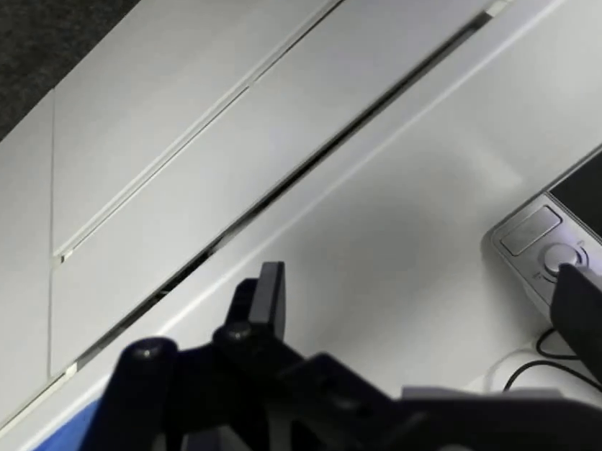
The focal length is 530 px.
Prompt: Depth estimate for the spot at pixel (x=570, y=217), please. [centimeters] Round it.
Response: 51 centimeters

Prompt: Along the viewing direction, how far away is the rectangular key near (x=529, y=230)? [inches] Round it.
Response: 21 inches

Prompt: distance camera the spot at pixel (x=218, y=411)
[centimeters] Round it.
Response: 11 centimeters

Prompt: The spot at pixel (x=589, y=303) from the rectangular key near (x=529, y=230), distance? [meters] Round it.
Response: 0.42 meters

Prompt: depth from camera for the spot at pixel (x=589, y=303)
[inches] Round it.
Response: 6 inches

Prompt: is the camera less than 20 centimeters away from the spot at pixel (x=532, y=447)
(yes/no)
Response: yes

